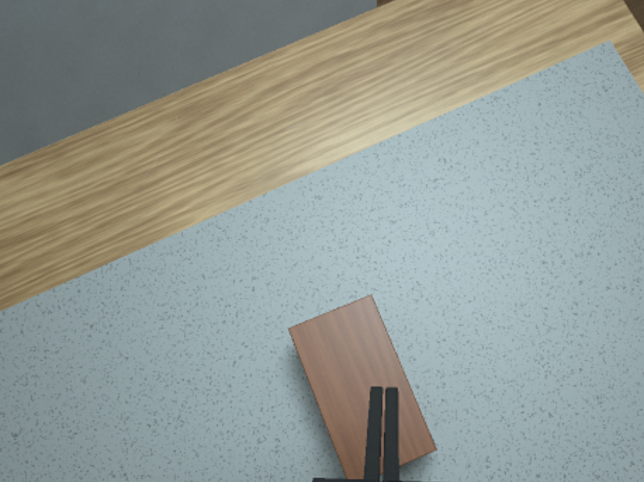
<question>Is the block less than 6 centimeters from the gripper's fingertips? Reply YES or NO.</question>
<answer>NO</answer>
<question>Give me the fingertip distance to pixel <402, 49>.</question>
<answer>Around 23.1 centimeters</answer>
